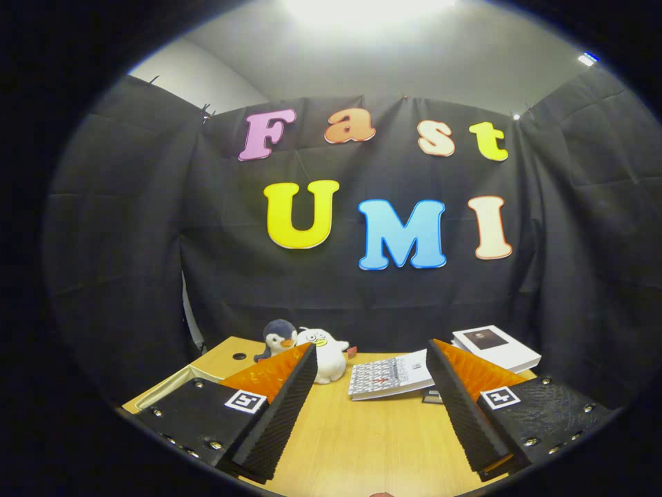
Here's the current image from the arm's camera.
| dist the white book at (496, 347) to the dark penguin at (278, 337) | 0.596 m |
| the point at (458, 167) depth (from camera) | 0.810 m |
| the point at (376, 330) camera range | 0.873 m |
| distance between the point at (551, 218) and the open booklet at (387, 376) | 0.970 m |
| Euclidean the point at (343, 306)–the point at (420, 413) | 0.577 m |
